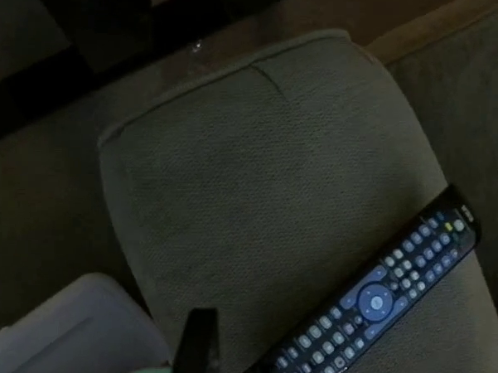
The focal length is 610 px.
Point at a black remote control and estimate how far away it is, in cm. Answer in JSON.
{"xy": [305, 361], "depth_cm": 40.4}
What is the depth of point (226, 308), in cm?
43.8
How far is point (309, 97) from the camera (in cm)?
43.7
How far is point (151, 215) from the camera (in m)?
0.439
